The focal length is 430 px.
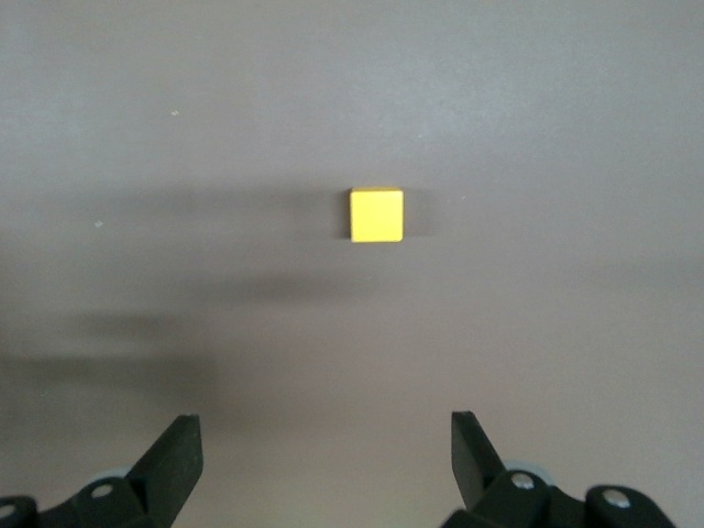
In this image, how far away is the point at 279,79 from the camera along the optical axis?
16.96 inches

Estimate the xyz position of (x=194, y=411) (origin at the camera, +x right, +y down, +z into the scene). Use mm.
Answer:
(-204, 186, 538)

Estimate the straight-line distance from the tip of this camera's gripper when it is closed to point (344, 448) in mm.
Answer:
425

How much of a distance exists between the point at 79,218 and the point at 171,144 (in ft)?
0.451

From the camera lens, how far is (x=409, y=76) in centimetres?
42.9

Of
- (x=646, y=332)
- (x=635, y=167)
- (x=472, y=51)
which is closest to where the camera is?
(x=472, y=51)

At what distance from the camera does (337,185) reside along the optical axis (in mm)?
459

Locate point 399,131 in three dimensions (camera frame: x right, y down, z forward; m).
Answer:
(0.047, -0.140, 0.443)

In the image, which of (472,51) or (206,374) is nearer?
(472,51)

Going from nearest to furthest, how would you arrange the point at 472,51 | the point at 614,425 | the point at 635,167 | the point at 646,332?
1. the point at 472,51
2. the point at 635,167
3. the point at 646,332
4. the point at 614,425

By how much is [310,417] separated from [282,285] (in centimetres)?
17.8

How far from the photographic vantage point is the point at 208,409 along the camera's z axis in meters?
0.537

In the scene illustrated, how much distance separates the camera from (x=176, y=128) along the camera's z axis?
1.458 ft

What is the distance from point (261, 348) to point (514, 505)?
0.445m

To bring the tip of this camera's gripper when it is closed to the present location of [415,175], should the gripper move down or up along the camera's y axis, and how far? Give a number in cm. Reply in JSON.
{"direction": "up", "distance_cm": 15.6}

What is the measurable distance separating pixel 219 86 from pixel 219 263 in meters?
0.189

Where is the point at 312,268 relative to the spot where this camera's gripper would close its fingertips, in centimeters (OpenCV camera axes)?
(-3.7, -5.6, 32.1)

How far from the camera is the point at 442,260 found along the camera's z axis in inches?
18.91

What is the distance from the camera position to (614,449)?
546 mm

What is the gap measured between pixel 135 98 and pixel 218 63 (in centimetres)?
9.5

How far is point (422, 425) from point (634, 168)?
15.07 inches

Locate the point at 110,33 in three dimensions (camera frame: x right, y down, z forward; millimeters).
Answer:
(-244, -232, 421)

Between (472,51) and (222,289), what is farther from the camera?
(222,289)

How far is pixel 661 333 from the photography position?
50.1 centimetres

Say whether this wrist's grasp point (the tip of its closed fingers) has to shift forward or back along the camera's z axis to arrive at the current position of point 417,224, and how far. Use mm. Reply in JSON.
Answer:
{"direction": "forward", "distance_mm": 306}

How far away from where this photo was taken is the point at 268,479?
0.565 m

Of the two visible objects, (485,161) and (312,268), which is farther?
(312,268)
